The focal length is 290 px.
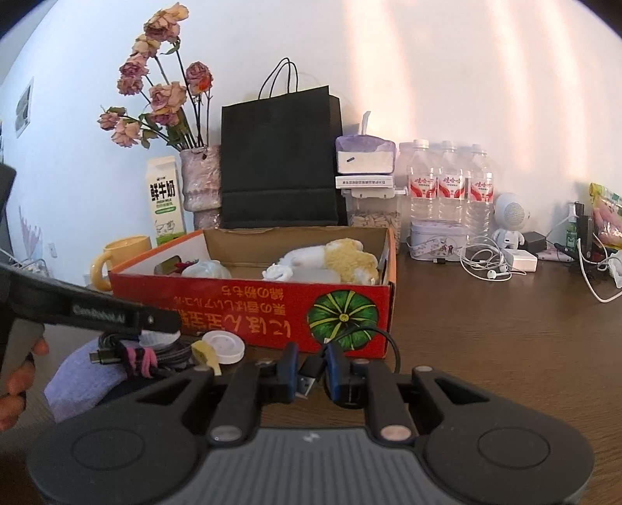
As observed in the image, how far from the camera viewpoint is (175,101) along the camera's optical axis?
467 millimetres

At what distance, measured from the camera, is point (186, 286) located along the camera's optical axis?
0.263 metres

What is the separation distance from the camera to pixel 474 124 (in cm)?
49.0

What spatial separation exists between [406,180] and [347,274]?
13.20 inches

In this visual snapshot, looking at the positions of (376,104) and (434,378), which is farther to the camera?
(376,104)

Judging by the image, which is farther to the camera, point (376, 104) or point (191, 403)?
point (376, 104)

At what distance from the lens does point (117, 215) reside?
0.879 metres

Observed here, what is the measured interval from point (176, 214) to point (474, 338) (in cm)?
62.9

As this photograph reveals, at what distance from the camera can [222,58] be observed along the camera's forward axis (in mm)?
576

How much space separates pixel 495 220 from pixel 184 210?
713 mm

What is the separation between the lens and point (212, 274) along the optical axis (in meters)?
0.324

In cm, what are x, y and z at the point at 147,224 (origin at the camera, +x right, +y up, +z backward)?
(-55.2, 18.7, -84.5)

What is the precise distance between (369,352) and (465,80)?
0.618m

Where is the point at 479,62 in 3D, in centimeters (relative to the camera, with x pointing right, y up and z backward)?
(37.6, 49.0, -42.5)

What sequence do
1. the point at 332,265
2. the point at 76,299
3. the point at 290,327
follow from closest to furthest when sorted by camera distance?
the point at 76,299
the point at 290,327
the point at 332,265

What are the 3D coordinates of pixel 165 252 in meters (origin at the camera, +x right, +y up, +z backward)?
(-0.225, 0.043, -0.405)

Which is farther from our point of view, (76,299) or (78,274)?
(78,274)

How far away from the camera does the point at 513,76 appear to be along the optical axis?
0.408 m

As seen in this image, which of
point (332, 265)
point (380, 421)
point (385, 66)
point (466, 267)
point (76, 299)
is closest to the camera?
point (380, 421)

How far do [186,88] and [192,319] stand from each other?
0.494 metres

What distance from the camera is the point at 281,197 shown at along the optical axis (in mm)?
561

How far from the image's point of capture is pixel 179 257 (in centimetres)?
43.6

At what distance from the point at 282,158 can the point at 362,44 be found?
1.138 feet
